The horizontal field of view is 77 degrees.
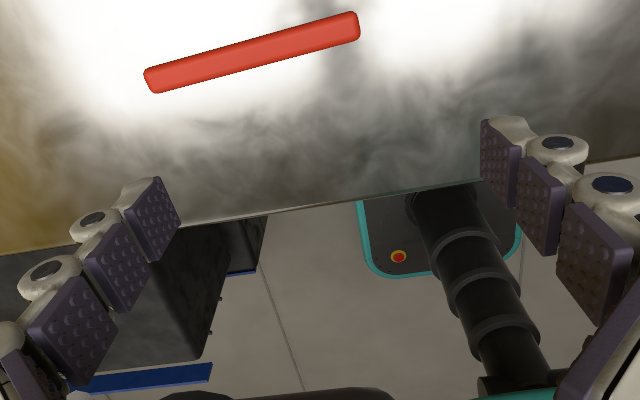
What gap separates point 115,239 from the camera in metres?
0.119

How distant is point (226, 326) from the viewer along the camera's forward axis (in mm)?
1755

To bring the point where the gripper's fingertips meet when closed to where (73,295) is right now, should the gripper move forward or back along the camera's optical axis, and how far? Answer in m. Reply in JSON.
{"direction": "back", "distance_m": 0.050}

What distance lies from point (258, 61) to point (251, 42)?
0.015 metres

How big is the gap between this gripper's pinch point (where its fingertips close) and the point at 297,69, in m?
0.210

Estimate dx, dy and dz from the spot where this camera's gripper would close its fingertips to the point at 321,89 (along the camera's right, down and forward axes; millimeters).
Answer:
(2, -85, 192)

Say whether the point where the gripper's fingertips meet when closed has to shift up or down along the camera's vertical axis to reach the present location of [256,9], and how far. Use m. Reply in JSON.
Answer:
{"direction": "up", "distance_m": 0.138}

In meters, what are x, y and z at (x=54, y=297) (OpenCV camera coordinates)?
(-0.065, 0.024, 0.098)

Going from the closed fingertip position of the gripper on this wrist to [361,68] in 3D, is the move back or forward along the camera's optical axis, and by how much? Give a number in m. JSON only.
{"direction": "forward", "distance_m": 0.183}

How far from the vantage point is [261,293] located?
1.647 metres

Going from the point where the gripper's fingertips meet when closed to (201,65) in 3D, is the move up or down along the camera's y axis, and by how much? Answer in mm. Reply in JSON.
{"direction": "up", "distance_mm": 98}

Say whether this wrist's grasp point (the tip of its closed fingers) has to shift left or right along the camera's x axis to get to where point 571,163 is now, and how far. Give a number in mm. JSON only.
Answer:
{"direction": "right", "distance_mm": 67}

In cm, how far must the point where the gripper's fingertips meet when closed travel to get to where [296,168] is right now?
23.5

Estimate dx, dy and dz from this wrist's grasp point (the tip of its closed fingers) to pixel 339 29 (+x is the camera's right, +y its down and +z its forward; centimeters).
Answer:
(1.5, -12.0, 15.5)

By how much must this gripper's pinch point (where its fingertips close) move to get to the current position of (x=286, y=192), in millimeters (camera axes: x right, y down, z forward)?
(-33, 2, 247)

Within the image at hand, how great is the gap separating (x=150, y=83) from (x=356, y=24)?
17.2 centimetres

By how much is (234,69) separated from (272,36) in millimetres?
40

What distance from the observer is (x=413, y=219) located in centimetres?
114.5

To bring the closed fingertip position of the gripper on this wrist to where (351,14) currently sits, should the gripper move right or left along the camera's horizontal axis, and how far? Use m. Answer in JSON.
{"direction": "right", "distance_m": 0.024}

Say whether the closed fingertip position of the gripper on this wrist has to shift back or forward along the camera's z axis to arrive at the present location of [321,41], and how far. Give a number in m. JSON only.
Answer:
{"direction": "forward", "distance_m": 0.159}
